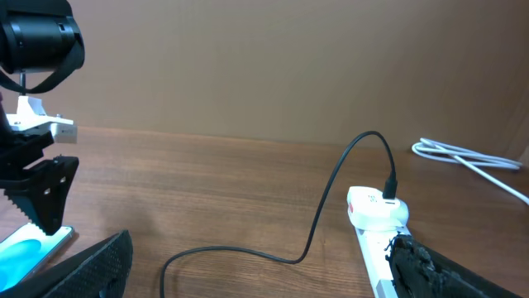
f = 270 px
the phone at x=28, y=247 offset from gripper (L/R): Left by 27.0 centimeters.
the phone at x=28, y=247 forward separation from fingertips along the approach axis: 15.8 centimeters.
